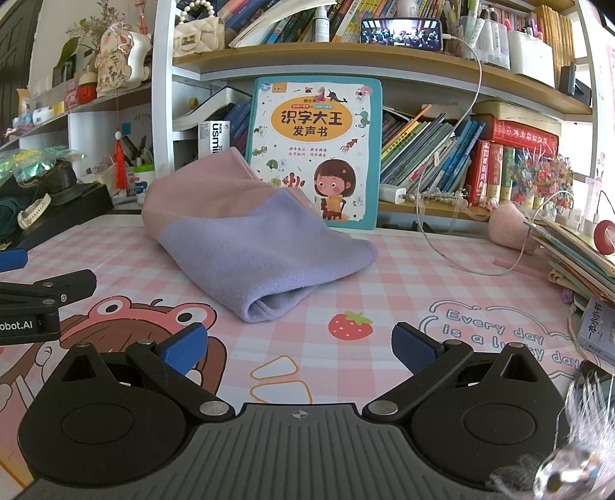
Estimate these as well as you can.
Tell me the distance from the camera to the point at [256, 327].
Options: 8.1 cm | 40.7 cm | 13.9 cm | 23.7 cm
23.7 cm
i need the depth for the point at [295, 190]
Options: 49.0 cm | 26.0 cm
49.0 cm
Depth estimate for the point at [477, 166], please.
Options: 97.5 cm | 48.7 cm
48.7 cm
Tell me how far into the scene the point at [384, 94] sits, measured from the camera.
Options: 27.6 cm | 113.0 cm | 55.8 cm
55.8 cm
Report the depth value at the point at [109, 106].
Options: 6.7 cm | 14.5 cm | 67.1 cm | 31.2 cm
67.1 cm
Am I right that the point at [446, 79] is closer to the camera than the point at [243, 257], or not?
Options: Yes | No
No
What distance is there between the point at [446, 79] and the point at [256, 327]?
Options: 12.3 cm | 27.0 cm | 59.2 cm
59.2 cm
